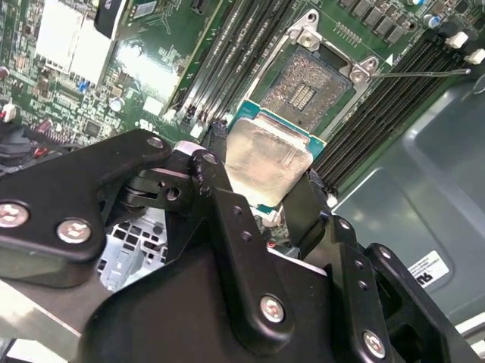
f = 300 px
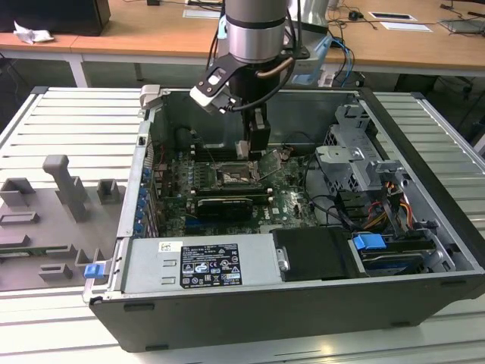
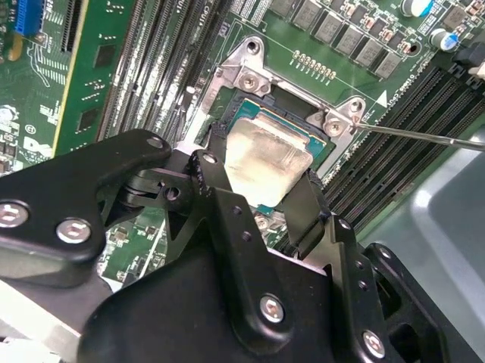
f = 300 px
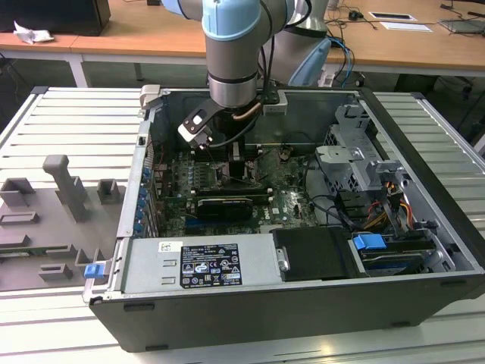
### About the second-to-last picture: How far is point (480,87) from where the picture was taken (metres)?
0.127

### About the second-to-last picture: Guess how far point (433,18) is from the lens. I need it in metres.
0.121

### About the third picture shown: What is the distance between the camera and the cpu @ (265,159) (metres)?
0.144

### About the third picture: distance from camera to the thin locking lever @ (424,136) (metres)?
0.106

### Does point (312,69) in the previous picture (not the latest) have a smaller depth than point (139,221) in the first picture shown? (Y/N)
Y.

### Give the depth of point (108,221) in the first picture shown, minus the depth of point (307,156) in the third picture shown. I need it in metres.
-0.050

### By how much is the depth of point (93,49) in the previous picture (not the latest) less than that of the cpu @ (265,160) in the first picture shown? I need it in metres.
0.037

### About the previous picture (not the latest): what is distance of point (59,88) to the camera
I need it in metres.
0.140

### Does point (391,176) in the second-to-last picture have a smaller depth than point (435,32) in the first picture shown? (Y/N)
Y.

